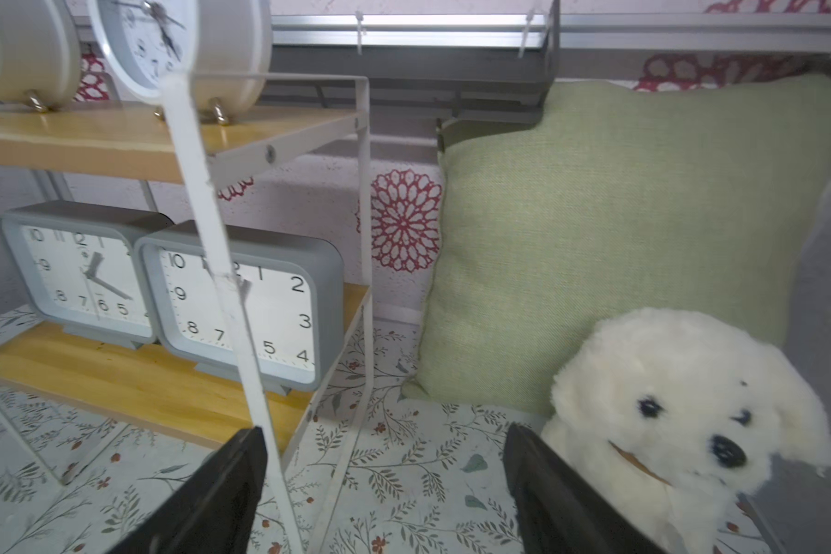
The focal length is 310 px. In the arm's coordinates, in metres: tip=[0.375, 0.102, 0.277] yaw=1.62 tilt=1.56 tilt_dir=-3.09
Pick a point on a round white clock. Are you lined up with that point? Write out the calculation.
Round white clock: at (35, 74)
Spot straight below the gripper: below the picture
Error right in the picture ≈ -0.237 m
Error up in the picture ≈ 0.178 m
Picture right, in the arm's axes = (cos(yaw), sin(yaw)) = (cos(1.62), sin(1.62)) = (-0.049, 0.999)
Picture up, in the arm's axes = (-sin(yaw), cos(yaw)) = (-0.999, -0.049)
Move = error right * picture right + error up * picture up = -0.237 * (-0.049, 0.999) + 0.178 * (-0.999, -0.049) = (-0.166, -0.245) m
Goal = tip + move = (0.375, 0.102) + (-0.166, -0.245) = (0.209, -0.143) m
Distance to move = sqrt((-0.166)^2 + (-0.245)^2) = 0.296 m
Lined up (within 0.02 m)? 0.296 >= 0.02, so no
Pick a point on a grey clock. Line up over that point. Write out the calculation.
Grey clock: at (69, 241)
Spot straight below the gripper: below the picture
Error right in the picture ≈ -0.269 m
Error up in the picture ≈ 0.179 m
Picture right, in the arm's axes = (cos(yaw), sin(yaw)) = (cos(1.62), sin(1.62)) = (-0.049, 0.999)
Picture up, in the arm's axes = (-sin(yaw), cos(yaw)) = (-0.999, -0.049)
Move = error right * picture right + error up * picture up = -0.269 * (-0.049, 0.999) + 0.179 * (-0.999, -0.049) = (-0.166, -0.278) m
Goal = tip + move = (0.375, 0.102) + (-0.166, -0.278) = (0.209, -0.176) m
Distance to move = sqrt((-0.166)^2 + (-0.278)^2) = 0.324 m
Lined up before the move (within 0.02 m)? 0.324 >= 0.02, so no
